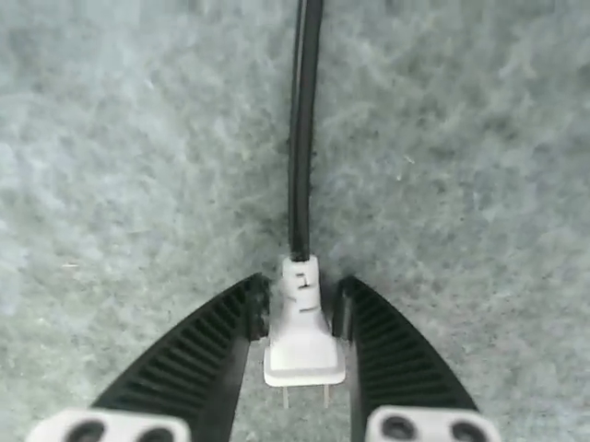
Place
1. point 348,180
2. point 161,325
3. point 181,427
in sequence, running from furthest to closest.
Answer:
point 161,325, point 348,180, point 181,427

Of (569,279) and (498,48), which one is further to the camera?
(569,279)

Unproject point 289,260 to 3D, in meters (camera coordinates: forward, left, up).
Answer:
(0.113, 0.000, -0.012)

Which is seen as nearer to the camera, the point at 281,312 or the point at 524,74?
the point at 524,74

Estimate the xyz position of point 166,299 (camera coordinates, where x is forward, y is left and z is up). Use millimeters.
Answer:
(126, 37, -25)

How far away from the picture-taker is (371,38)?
0.09 meters

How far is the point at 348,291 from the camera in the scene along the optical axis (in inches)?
4.48

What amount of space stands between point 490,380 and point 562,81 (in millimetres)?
93

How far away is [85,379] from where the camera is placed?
0.469 feet

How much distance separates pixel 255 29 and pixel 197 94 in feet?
0.07

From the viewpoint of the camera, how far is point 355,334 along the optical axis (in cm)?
10.0

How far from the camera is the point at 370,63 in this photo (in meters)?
0.09

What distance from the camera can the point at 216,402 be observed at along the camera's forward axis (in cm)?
8.6

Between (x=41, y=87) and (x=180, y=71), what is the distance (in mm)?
34

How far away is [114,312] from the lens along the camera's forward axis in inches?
5.08

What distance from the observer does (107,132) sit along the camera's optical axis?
0.10 meters

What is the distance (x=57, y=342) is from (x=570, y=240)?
155mm
